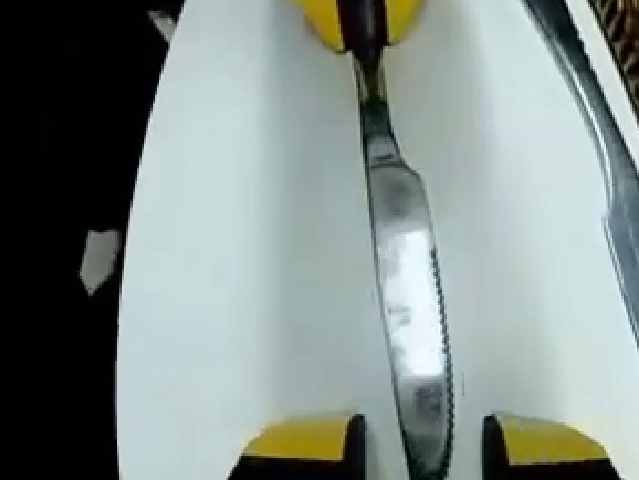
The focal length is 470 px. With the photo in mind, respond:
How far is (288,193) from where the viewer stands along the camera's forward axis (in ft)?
0.541

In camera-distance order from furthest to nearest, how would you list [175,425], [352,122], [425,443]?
[352,122] → [175,425] → [425,443]

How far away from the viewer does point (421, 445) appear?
0.411 ft

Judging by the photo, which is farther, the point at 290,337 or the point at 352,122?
the point at 352,122

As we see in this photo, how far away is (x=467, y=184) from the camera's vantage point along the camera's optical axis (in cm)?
14.9

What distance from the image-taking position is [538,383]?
0.400 feet

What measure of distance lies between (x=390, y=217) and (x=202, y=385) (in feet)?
0.278

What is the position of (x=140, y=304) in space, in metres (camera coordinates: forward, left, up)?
(0.166, 0.068, -0.024)

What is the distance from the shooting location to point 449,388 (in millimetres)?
129

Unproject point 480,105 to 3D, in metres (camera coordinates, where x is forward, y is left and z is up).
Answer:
(0.158, -0.057, 0.049)

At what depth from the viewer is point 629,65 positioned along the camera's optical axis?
5.52 inches

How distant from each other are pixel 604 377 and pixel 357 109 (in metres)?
0.126

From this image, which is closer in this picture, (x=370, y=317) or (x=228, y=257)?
(x=370, y=317)

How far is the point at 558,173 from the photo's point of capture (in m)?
0.141

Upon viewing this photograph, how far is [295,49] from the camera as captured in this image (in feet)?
0.619

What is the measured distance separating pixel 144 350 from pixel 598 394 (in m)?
0.151

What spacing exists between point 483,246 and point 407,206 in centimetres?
2.8

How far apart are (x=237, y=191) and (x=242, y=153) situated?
1.6 centimetres

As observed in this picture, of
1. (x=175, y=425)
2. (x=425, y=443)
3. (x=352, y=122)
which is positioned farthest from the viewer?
(x=352, y=122)

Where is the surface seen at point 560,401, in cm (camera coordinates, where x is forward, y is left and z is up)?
(11.8, -6.8, -4.9)

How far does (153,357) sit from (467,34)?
173 millimetres

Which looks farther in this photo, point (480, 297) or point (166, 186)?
point (166, 186)

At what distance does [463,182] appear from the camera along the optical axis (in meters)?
0.149
